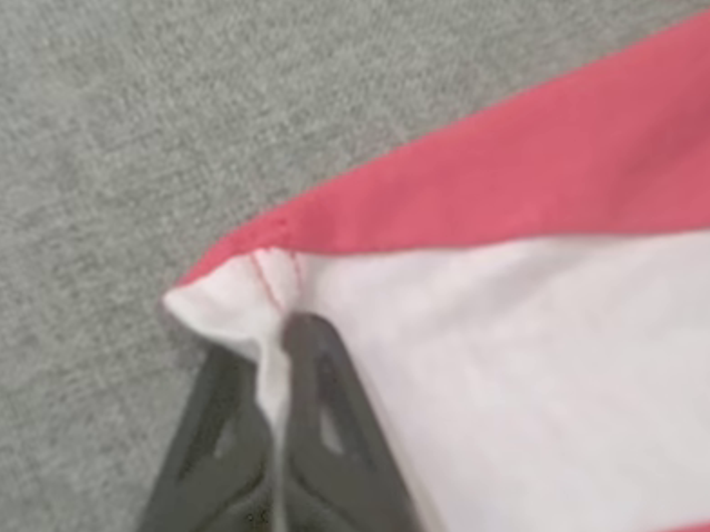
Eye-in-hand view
distance camera the hem seen at column 274, row 370
Answer in mm. No need to be exact. Reply in plain English.
=> It's about 92 millimeters away.
What is the true 3D distance from the hem seen at column 274, row 370 to pixel column 594, row 216? Answer in mm. No need to be exact. Reply in plain English.
=> It comes to 46 millimeters.
Pixel column 301, row 26 is how far from the camera? Answer in mm. No need to be exact. Reply in plain English.
=> I'd estimate 124 millimeters.
Which is closest to the camera between pixel column 241, row 489 and pixel column 582, row 277? Reply in plain English.
=> Pixel column 241, row 489, I think.
From where this photo was taken, how far away is pixel column 415, row 199? Answer in mm. No need to be exact. Reply in plain English.
=> That's 111 millimeters.
From the camera's point of view, which is nearer: pixel column 136, row 418 or pixel column 671, row 167? Reply in plain English.
=> Pixel column 136, row 418.
